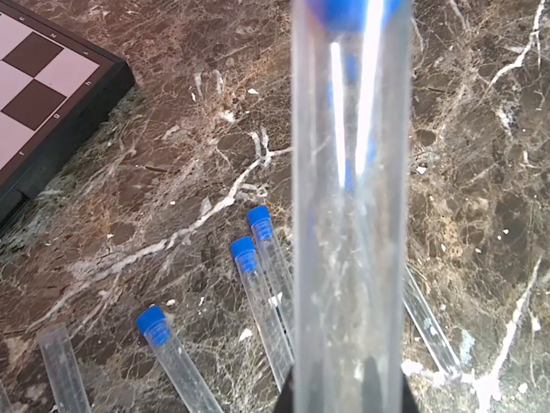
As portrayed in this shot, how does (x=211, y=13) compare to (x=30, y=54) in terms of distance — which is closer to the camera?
(x=30, y=54)

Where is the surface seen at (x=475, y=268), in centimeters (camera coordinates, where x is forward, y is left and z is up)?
(30.2, -15.3, -4.3)

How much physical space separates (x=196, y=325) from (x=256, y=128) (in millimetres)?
147

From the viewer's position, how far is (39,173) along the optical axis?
1.051ft

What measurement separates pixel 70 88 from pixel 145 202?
9.9 centimetres

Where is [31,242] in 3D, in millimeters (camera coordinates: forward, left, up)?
(322, 165, -20)

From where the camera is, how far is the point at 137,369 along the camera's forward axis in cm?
29.2

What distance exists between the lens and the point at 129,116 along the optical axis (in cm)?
35.3

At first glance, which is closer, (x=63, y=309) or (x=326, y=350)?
(x=326, y=350)

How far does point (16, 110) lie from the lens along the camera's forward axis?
323mm

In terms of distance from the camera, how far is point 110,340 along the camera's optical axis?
29.9 centimetres

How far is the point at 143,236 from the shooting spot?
1.051ft

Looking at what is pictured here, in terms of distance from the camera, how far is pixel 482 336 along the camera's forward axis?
0.286 metres

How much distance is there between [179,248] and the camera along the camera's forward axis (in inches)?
12.44

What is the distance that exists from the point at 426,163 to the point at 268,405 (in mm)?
203

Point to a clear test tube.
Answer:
(350, 201)

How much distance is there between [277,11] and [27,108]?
22.1 centimetres

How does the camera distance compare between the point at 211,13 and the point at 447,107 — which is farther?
the point at 211,13
